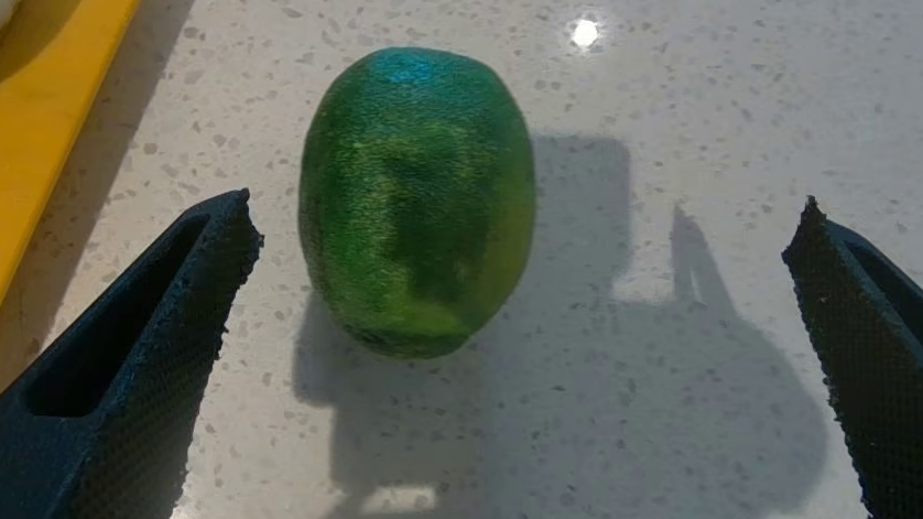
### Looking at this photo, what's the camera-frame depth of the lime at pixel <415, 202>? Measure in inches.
6.7 in from the camera.

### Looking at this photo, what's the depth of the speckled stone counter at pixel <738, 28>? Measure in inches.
10.3 in from the camera.

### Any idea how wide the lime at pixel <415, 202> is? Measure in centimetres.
I'd say 6.0 cm.

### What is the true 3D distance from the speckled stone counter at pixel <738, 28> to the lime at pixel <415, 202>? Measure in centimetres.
Roughly 16.4 cm in a straight line.

